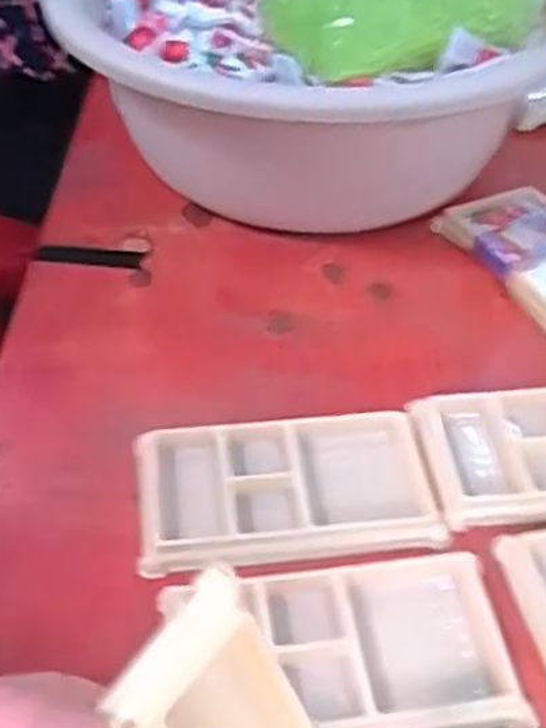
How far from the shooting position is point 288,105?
0.419 meters

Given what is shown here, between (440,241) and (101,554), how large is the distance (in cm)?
30.4

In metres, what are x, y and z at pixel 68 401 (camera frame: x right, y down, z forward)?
(-0.107, 0.021, 0.425)

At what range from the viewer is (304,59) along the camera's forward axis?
0.479 m

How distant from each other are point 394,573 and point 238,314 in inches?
8.08

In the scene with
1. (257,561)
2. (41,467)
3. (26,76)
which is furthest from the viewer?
(26,76)

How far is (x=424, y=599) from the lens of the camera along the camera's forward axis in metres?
0.330

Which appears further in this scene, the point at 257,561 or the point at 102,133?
the point at 102,133

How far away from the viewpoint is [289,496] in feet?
1.253

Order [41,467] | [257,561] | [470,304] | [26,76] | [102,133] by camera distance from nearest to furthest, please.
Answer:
[257,561] → [41,467] → [470,304] → [102,133] → [26,76]

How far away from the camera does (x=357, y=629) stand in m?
0.325

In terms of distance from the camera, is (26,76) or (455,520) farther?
(26,76)

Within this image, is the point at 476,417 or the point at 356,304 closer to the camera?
the point at 476,417

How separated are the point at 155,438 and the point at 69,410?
6.0 cm

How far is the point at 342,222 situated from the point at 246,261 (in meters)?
0.068

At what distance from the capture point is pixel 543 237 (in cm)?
51.2

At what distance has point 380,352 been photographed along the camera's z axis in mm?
458

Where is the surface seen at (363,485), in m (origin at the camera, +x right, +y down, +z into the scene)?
(0.047, 0.064, 0.414)

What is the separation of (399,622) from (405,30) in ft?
1.085

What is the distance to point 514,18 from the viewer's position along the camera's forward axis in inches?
19.97

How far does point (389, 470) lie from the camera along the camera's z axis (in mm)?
413

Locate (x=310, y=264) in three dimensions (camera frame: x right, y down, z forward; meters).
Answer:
(0.024, -0.062, 0.525)

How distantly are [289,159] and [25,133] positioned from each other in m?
0.607
